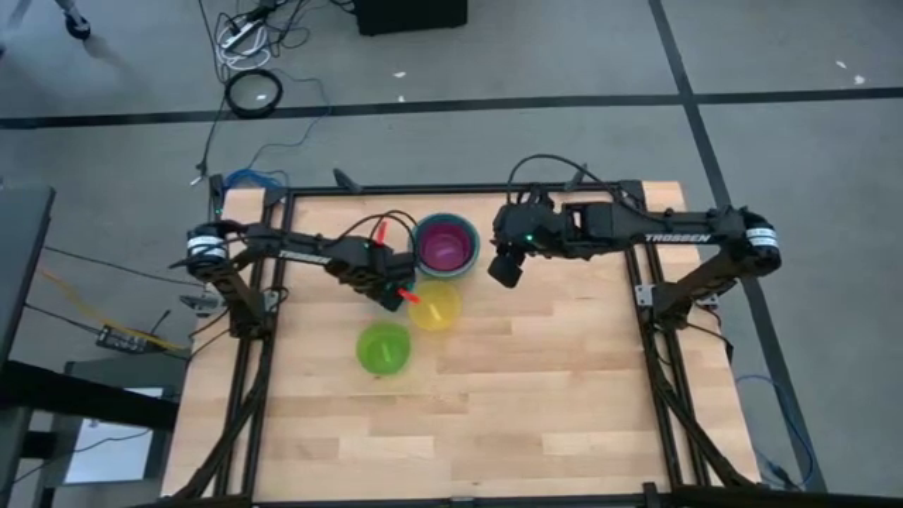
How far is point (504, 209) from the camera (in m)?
0.764
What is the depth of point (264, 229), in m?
0.705
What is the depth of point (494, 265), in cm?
79.5
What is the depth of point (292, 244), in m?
0.730
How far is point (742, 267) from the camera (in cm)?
67.9
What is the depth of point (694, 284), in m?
0.825
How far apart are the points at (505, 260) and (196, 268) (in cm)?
49.5
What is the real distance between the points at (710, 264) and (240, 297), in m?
0.847
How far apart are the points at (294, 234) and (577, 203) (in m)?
0.461
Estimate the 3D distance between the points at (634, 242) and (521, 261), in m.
0.211
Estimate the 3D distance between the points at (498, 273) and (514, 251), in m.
0.057
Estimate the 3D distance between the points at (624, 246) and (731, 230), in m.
0.146
